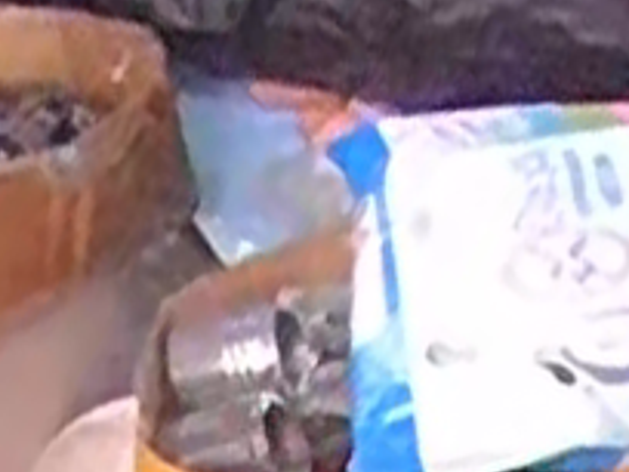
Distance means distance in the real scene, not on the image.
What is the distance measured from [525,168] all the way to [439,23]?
14.9cm

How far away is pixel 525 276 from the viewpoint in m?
0.472

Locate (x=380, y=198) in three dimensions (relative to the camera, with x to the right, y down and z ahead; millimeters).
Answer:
(17, -9, 524)

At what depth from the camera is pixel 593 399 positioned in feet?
1.428

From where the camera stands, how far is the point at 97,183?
56.2cm

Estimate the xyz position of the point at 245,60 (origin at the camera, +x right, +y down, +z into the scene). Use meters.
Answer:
(-0.023, -0.057, 0.675)

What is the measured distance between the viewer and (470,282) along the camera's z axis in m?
0.474

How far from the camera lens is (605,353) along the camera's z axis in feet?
1.460

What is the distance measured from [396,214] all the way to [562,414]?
0.298ft

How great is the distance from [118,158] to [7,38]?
98mm

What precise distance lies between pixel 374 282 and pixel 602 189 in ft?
0.195

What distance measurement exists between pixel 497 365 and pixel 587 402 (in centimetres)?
2.5

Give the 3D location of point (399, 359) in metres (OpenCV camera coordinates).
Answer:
(0.019, 0.027, 0.460)

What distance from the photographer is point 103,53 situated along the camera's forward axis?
62.8 centimetres

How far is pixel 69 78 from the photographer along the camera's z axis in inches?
25.20

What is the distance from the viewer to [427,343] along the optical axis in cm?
46.0

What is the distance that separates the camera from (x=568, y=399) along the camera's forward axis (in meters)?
0.438

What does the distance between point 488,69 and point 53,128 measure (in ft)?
0.455
